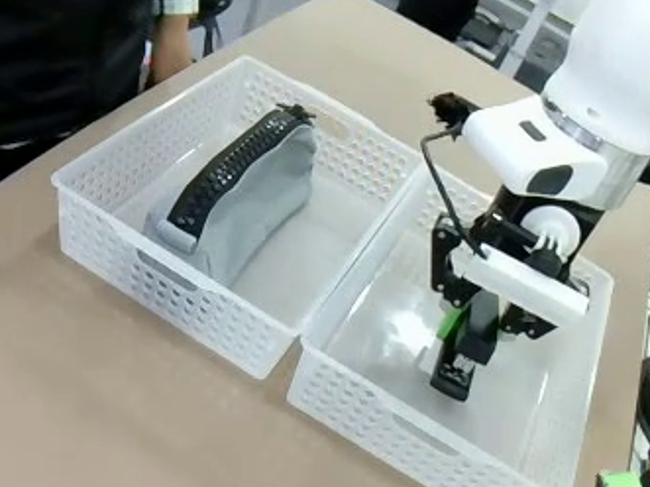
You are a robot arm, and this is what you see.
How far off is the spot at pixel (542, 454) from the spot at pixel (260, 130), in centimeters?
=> 34.1
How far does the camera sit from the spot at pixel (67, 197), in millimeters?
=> 489
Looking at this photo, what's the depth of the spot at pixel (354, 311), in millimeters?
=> 600
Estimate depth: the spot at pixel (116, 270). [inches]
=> 20.3
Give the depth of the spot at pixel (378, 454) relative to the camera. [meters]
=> 0.500
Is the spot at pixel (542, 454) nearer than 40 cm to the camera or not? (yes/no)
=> No.
